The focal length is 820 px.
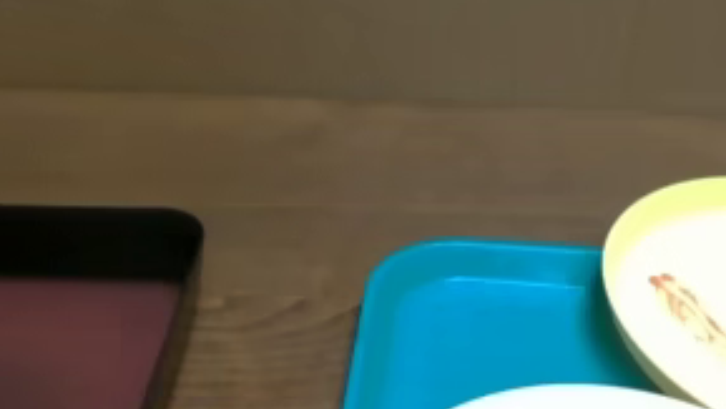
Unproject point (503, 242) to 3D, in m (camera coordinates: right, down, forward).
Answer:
(0.073, 0.020, 0.420)

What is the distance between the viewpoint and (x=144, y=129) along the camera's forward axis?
573 millimetres

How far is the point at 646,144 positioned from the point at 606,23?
9.6 centimetres

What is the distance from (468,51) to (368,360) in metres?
0.318

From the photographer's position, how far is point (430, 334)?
1.239ft

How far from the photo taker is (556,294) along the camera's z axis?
0.405 m

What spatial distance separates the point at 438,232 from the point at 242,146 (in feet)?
0.531

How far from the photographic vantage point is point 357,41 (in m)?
0.607

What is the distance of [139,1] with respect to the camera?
1.985 feet

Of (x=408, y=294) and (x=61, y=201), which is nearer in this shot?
(x=408, y=294)

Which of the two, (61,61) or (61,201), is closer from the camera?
(61,201)

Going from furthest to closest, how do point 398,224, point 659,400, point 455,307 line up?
point 398,224 → point 455,307 → point 659,400

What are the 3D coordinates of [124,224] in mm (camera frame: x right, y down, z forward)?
(-112, 10, 391)

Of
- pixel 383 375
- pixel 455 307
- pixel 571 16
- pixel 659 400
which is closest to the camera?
pixel 659 400

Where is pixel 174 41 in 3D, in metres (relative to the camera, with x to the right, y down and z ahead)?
(-0.140, -0.122, 0.618)

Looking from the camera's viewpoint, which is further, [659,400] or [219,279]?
[219,279]

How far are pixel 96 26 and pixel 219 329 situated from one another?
1.071 feet

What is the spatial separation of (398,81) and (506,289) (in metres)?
0.255

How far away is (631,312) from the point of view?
364 millimetres

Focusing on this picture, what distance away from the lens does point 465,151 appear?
0.546 meters

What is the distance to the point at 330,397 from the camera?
0.346 meters

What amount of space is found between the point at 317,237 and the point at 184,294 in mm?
117

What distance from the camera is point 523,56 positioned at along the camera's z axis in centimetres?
60.3
